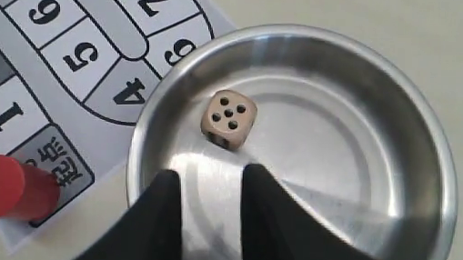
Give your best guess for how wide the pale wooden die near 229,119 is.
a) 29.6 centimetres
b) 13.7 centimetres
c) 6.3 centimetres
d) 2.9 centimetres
d
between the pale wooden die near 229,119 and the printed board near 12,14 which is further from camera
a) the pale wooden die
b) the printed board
b
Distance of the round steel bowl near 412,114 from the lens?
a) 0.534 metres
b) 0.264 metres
b
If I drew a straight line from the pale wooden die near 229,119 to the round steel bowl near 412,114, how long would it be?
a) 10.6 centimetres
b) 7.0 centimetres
a
